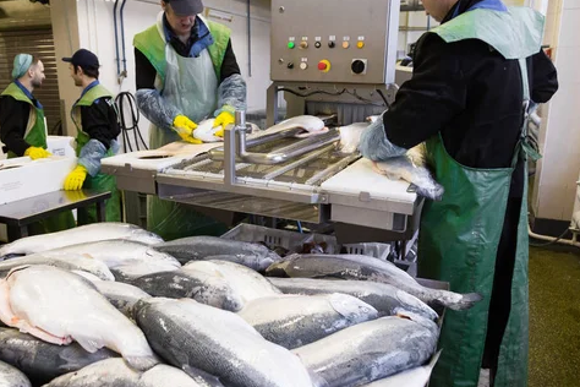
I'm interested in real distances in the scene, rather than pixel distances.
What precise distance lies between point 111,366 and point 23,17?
20.0 ft

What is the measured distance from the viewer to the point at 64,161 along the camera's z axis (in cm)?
291

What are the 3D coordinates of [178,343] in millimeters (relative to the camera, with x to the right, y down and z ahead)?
(-215, 287, 870)

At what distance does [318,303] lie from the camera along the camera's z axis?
105 centimetres

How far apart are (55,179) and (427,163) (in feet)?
7.57

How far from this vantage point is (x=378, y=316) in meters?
1.11

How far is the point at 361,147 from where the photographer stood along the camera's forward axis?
1.67 metres

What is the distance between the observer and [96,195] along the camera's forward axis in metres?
2.86

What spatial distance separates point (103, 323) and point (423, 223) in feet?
4.04

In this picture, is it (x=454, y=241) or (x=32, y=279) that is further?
(x=454, y=241)

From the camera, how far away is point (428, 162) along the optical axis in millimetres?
1786

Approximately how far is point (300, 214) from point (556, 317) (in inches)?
103

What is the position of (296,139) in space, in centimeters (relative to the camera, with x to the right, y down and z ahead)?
(3, -25, 213)

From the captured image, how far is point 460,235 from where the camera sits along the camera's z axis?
5.44 feet

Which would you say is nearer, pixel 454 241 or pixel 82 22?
pixel 454 241

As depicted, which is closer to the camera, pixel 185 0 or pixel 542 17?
pixel 542 17

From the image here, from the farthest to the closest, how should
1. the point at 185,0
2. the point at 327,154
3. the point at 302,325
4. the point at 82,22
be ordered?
the point at 82,22
the point at 185,0
the point at 327,154
the point at 302,325

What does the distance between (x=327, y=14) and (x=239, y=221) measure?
53.0 inches

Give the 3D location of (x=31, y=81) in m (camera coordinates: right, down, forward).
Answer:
(-1.97, -0.85, 3.35)

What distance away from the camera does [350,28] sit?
2.53 meters

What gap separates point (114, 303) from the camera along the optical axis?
1.04 meters

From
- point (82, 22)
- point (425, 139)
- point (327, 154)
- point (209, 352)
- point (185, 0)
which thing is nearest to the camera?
point (209, 352)

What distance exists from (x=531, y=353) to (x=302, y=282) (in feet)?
7.33
